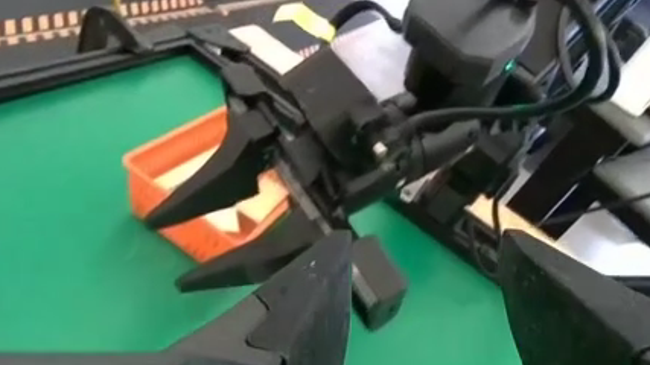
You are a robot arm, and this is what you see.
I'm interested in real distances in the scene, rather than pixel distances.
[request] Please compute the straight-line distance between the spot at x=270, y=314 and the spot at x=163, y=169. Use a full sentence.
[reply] From the spot at x=270, y=314 to the spot at x=163, y=169 it is 36.6 cm.
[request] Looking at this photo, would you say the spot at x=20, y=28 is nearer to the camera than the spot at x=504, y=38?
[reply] no
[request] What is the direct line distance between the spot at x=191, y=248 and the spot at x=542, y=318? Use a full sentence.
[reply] The spot at x=191, y=248 and the spot at x=542, y=318 sit about 34.7 cm from each other.
